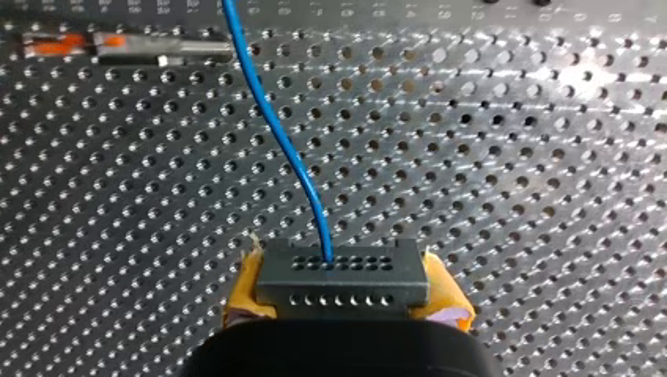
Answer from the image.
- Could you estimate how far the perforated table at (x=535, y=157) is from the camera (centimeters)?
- 31.3cm
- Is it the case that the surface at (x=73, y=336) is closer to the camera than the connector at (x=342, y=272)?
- no
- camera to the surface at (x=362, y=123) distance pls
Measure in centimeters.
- 31.8cm
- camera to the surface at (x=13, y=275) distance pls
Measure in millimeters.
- 387mm
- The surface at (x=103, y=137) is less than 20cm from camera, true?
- no
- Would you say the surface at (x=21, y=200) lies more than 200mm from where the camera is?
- yes
